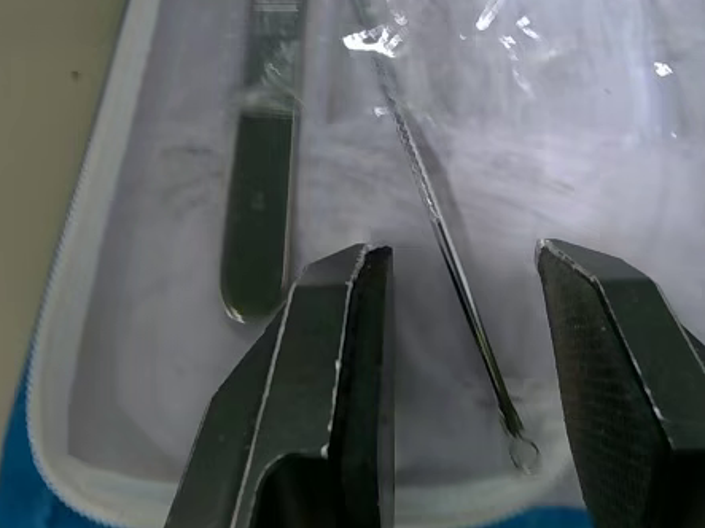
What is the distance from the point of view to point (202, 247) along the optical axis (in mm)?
105

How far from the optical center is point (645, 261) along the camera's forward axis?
98 mm

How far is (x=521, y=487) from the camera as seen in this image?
0.093 meters

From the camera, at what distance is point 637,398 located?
0.202 ft

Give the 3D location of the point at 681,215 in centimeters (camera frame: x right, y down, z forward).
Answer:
(5.5, -0.8, 9.9)

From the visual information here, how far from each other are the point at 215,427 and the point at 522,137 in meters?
0.071

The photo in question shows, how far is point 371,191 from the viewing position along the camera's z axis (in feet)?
0.343

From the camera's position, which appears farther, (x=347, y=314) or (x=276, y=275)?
(x=276, y=275)

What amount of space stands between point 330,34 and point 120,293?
0.192ft

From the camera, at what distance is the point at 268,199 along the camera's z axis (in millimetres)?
107

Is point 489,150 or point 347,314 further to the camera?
point 489,150

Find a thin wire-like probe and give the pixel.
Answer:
(427, 193)

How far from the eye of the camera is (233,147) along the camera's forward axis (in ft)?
0.360

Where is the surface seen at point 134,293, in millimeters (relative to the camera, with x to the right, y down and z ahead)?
(-35, 5, 103)

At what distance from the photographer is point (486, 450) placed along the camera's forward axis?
94 mm

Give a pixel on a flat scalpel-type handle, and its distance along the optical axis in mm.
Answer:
[263,145], 109 mm

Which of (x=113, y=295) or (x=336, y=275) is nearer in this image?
(x=336, y=275)
